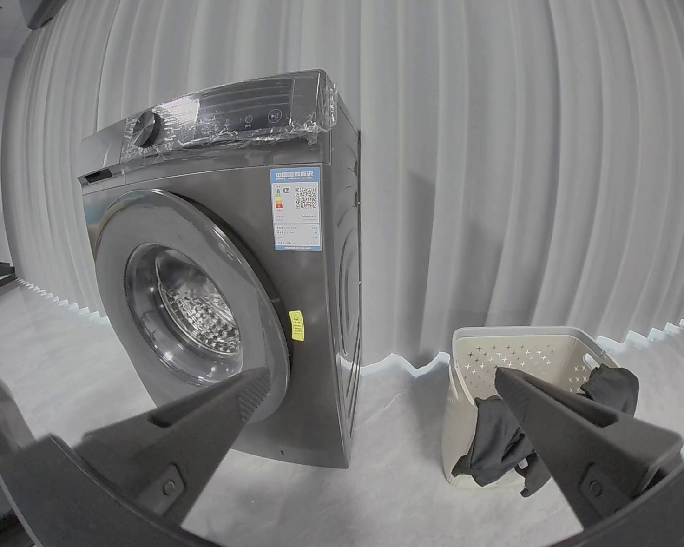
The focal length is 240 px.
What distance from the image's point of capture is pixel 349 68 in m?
0.58

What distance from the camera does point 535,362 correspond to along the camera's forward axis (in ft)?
1.72

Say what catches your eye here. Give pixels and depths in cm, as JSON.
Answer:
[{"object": "basket", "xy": [526, 357], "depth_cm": 52.7}]

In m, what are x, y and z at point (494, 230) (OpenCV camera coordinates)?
(0.471, -0.127, 0.654)

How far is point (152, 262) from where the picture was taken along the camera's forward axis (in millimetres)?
447

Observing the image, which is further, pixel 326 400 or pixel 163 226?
pixel 326 400

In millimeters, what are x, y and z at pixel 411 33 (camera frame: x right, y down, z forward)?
(186, -733, 506)

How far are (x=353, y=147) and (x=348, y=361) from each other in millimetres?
499

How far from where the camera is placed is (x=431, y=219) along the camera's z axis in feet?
2.18

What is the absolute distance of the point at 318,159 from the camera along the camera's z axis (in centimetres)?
28.5

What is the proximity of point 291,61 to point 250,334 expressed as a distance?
840 mm

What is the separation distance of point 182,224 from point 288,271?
6.66 inches

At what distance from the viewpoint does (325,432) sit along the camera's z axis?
18.99 inches

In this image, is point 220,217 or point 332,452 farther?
point 332,452

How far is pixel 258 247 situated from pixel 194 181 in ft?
0.46

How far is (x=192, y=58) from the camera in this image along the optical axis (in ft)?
2.13

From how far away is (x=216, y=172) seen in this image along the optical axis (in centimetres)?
30.8

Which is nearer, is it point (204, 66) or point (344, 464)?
point (344, 464)
